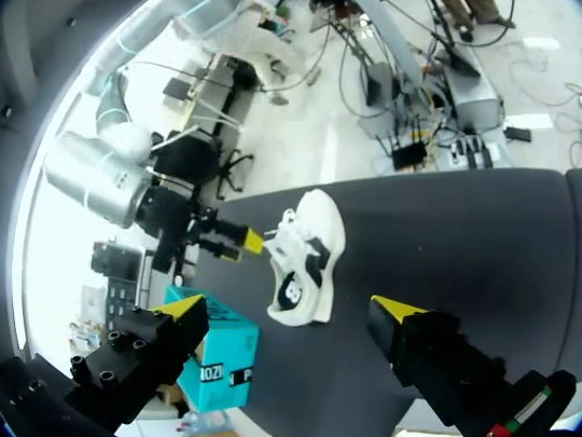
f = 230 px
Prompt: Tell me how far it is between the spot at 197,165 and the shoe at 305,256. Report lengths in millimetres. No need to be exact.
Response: Around 1905 millimeters.

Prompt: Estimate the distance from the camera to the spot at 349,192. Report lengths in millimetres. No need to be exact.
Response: Around 490 millimeters.

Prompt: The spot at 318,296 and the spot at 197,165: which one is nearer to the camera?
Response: The spot at 318,296.

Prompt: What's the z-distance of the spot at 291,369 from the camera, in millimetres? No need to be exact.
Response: Around 454 millimeters.

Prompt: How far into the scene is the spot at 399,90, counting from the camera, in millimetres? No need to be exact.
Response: Around 991 millimeters.

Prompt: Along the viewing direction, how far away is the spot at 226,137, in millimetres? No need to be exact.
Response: Around 3195 millimeters.

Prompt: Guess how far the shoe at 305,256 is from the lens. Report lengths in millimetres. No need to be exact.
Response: Around 423 millimeters.

